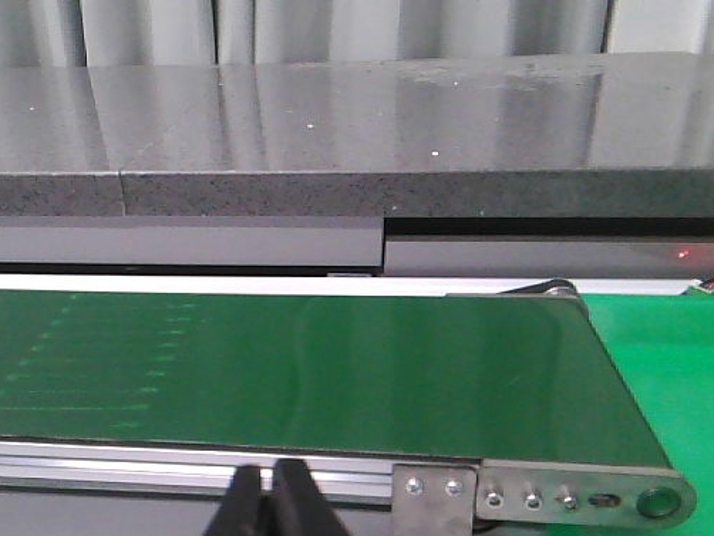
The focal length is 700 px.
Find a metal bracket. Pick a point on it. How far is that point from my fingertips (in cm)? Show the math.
Where the fingertips would meet: pixel (282, 516), depth ~ 11.7 cm
Metal bracket: pixel (431, 494), depth ~ 29.4 cm
Forward = object depth - fingertip depth = 29.4 - 11.7 = 17.7 cm
Right of the fingertips ~ 6.7 cm
Down from the fingertips ~ 3.9 cm
Total distance = sqrt(forward**2 + right**2 + down**2) = sqrt(17.7**2 + 6.7**2 + 3.9**2) = 19.3 cm
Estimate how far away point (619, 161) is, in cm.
55.4
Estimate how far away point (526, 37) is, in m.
1.10
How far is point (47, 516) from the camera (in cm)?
37.4
